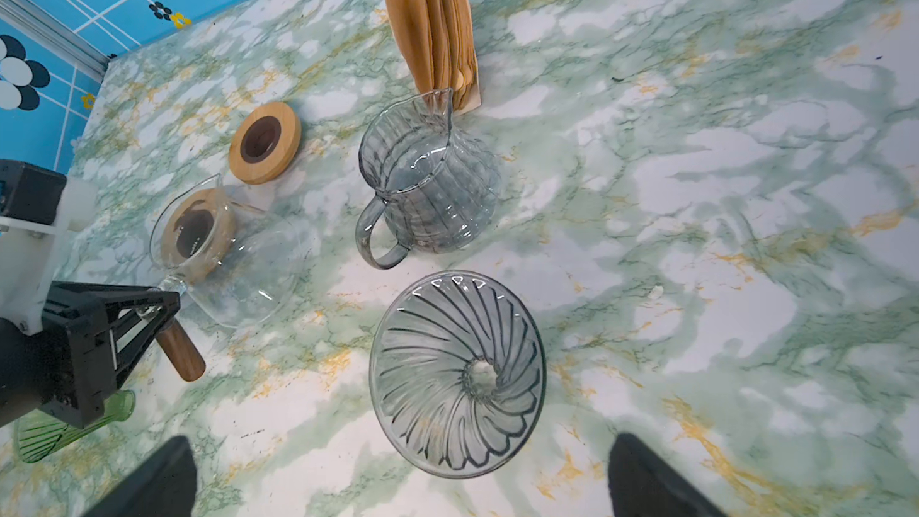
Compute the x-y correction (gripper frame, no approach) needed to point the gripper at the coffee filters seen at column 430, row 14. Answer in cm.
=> 3.0 centimetres to the right and 7.0 centimetres up.
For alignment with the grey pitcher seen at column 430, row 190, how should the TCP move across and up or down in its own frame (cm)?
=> 2.4 centimetres to the right and 3.3 centimetres down.
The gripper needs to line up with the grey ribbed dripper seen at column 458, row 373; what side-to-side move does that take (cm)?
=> 4.5 centimetres to the right.
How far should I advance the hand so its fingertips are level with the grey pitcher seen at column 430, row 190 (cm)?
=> 21.6 centimetres.
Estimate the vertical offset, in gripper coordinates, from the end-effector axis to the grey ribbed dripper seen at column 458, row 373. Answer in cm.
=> 14.7 centimetres down.
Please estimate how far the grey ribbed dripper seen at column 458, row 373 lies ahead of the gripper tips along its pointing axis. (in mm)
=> 165 millimetres.
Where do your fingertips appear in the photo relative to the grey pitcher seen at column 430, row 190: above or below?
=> Below.
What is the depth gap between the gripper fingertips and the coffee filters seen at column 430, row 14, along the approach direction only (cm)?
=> 34.5 centimetres.
